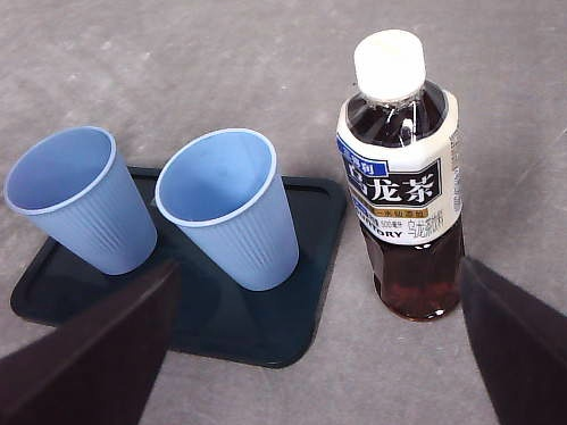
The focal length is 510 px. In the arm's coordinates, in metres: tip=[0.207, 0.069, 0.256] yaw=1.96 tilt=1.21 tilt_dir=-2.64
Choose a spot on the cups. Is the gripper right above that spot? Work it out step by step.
Cups: at (76, 201)
Where the gripper would land: below the picture
Gap right in the picture: about -0.200 m
Gap up in the picture: about 0.160 m
Picture right, in the arm's axes = (cos(yaw), sin(yaw)) = (cos(1.96), sin(1.96)) = (-0.379, 0.925)
Picture up, in the arm's axes = (-sin(yaw), cos(yaw)) = (-0.925, -0.379)
Move = gap right * picture right + gap up * picture up = -0.200 * (-0.379, 0.925) + 0.160 * (-0.925, -0.379) = (-0.072, -0.246) m
Target = tip + move = (0.207, 0.069) + (-0.072, -0.246) = (0.135, -0.177) m
Length of the move = sqrt((-0.072)^2 + (-0.246)^2) = 0.256 m
Lined up (within 0.02 m)? 0.256 >= 0.02, so no
